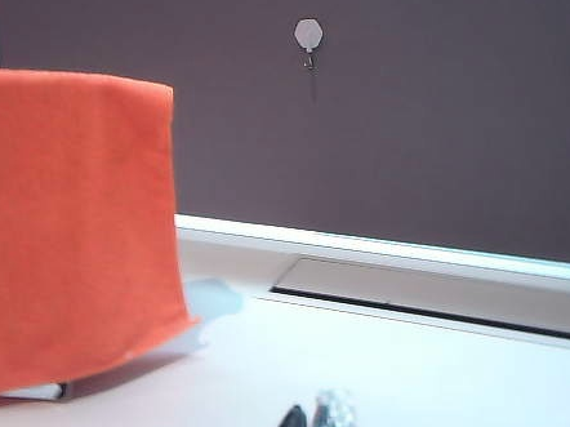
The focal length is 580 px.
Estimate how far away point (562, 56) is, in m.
0.579
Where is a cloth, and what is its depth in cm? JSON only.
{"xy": [57, 230], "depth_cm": 41.9}
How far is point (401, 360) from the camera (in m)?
0.482
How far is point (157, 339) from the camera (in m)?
0.459
